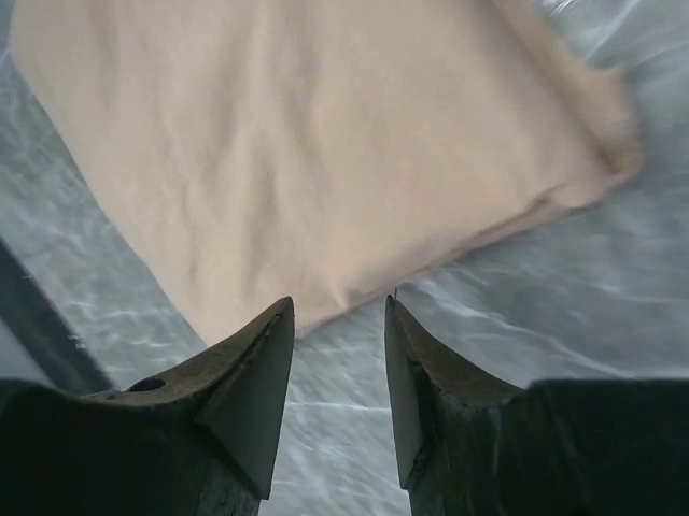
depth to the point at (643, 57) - 0.13 m
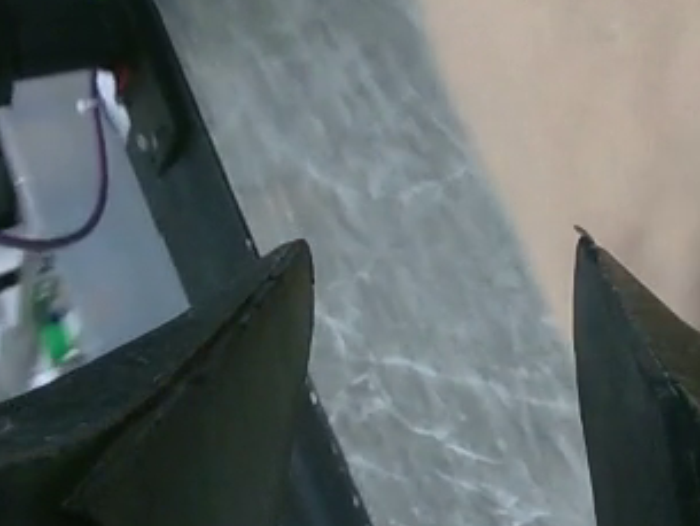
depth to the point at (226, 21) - 0.43 m
